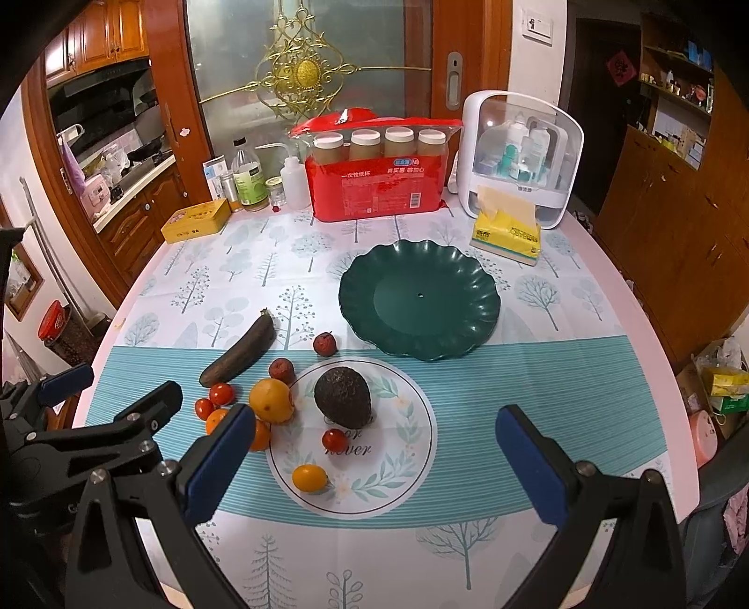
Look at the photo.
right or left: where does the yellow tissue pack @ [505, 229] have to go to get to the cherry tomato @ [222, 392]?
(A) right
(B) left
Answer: (B)
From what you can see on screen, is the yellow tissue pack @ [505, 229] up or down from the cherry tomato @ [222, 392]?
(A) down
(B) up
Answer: (B)
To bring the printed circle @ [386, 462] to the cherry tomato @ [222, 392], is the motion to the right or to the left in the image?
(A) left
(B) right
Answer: (A)
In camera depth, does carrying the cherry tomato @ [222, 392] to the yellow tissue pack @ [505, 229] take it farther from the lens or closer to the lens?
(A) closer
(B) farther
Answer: (B)
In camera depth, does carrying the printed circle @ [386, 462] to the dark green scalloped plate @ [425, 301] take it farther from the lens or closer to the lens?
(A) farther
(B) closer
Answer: (A)
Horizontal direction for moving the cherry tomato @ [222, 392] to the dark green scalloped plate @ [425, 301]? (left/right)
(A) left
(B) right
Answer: (B)
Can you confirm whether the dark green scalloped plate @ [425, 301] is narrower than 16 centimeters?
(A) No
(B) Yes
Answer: (A)
